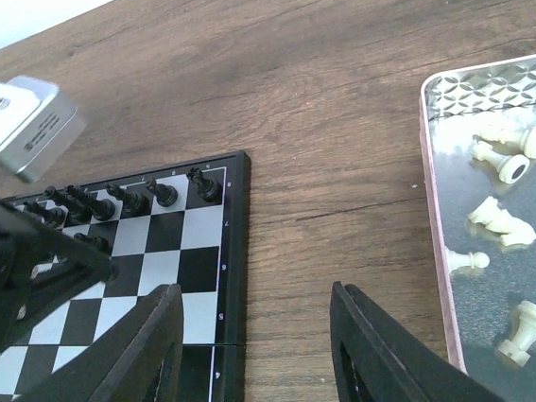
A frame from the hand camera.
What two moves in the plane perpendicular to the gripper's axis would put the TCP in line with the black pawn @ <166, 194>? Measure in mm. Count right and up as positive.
-68, -63
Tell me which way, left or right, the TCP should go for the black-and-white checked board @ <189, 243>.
left
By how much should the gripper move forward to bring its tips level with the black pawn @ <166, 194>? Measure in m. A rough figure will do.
0.18
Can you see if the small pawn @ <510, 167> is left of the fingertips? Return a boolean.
false
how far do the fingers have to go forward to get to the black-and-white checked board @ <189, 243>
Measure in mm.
150
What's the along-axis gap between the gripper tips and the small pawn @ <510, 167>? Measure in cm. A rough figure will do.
12
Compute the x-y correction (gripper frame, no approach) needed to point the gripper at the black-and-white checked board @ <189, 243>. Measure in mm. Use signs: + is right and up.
-47, -88
